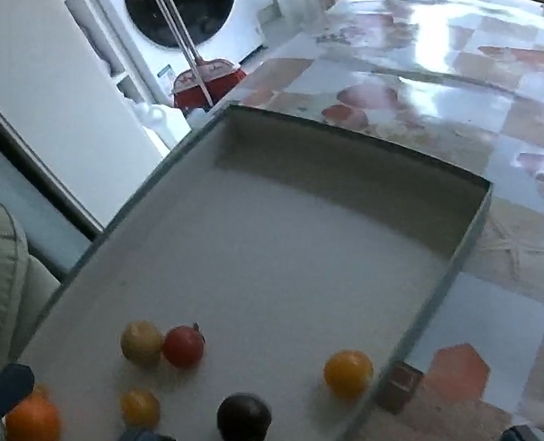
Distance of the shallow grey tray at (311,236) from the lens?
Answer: 25.0 cm
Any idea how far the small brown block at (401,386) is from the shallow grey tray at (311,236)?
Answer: 10.8 cm
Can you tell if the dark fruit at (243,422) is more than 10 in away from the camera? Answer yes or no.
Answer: no
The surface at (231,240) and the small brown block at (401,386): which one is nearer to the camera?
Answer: the small brown block at (401,386)
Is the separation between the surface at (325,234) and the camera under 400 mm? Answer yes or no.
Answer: yes
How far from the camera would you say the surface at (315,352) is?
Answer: 20.1 cm
